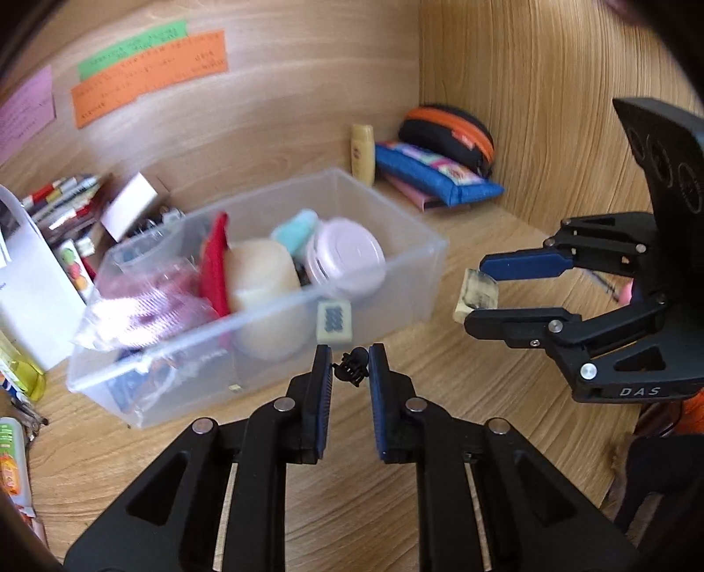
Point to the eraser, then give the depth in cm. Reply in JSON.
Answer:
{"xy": [477, 297], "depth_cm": 14.4}

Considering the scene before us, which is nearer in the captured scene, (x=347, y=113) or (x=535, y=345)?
(x=535, y=345)

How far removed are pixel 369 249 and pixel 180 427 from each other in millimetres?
198

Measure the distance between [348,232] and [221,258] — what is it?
99mm

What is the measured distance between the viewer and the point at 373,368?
0.344 ft

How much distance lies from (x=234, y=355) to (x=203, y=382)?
0.106 feet

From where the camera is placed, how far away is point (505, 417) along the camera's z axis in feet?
0.474

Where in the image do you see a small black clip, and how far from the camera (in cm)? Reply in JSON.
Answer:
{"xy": [350, 368], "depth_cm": 11.9}

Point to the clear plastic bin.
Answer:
[422, 260]

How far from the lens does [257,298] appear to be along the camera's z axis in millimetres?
148

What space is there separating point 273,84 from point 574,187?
412 millimetres

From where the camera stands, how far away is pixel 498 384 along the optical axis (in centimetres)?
16.3

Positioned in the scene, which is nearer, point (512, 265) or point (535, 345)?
point (535, 345)

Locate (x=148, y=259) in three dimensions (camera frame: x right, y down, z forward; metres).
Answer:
(-0.206, -0.026, 0.216)

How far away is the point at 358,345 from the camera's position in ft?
0.634

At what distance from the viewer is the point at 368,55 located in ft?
0.990

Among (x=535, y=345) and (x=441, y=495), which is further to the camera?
(x=535, y=345)

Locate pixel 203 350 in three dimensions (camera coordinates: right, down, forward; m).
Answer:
(-0.075, 0.033, 0.119)

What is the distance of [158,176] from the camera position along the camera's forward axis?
0.256 meters

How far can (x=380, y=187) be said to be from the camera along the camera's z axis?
0.411 meters
